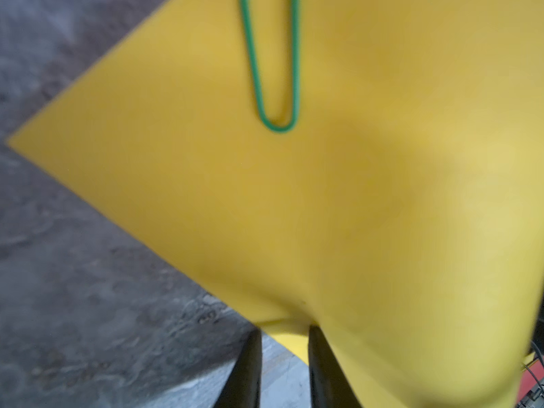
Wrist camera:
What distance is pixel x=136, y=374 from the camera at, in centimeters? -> 7.5
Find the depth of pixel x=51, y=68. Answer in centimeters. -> 4.3
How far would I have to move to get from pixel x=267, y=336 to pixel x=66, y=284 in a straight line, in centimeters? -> 6.9
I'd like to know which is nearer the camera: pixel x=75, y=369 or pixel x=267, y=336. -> pixel x=75, y=369
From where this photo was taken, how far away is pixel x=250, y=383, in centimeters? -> 6.6
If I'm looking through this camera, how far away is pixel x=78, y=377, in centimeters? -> 6.7
